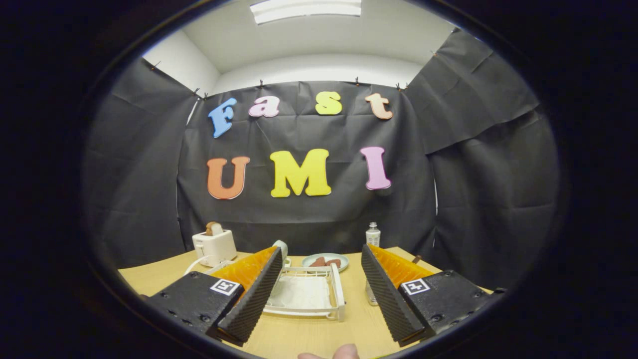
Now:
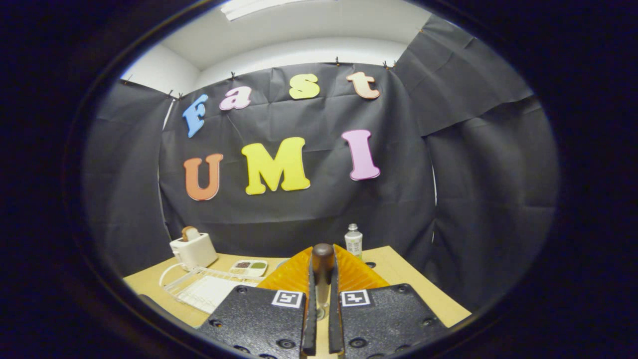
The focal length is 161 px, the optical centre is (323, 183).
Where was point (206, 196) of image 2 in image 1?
[228, 195]
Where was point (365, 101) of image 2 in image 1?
[380, 121]
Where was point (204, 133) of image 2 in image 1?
[230, 136]
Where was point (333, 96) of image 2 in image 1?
[353, 115]
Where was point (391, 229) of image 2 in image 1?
[398, 234]
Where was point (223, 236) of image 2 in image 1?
[242, 234]
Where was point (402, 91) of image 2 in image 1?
[412, 113]
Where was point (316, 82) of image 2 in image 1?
[339, 100]
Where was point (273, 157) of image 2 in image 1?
[299, 165]
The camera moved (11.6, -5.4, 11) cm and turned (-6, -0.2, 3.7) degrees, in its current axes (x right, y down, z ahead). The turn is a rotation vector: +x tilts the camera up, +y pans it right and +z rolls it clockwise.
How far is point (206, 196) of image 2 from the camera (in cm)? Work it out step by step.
Same point in image 1: (228, 195)
Lens distortion: too large to triangulate
Estimated depth: about 74.9 cm
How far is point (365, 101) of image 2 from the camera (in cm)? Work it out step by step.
Same point in image 1: (380, 121)
Lens distortion: too large to triangulate
Estimated depth: about 86.6 cm
